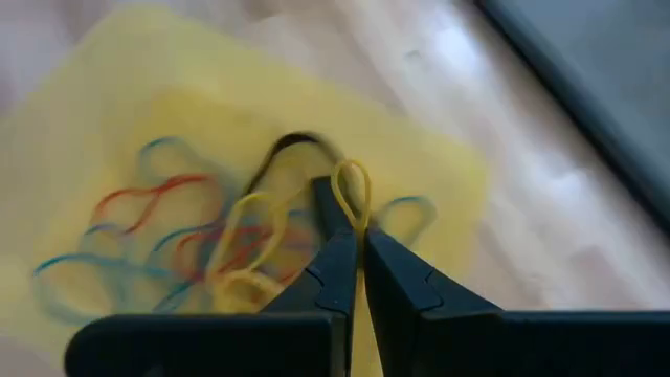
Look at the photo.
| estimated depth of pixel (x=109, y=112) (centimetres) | 25 |
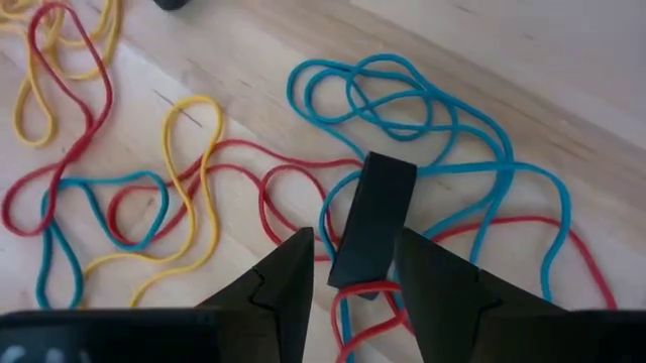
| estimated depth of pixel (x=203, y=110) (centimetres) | 16 |
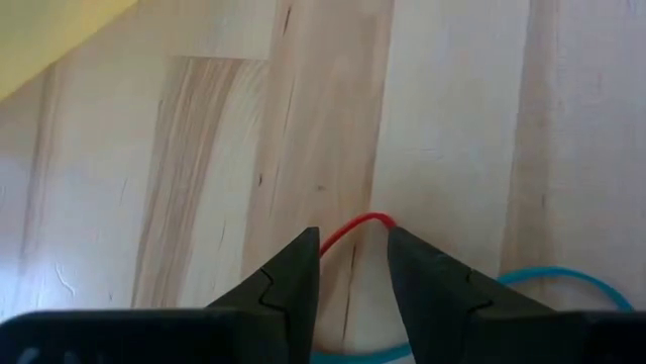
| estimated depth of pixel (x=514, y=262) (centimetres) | 10 |
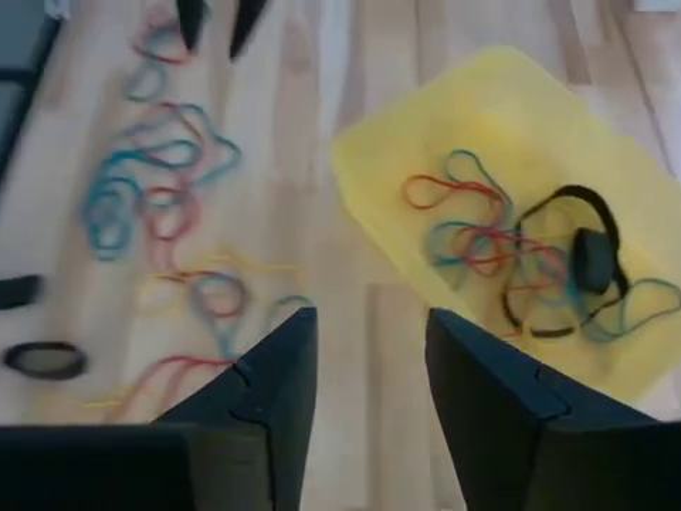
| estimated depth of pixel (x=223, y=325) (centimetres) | 35 |
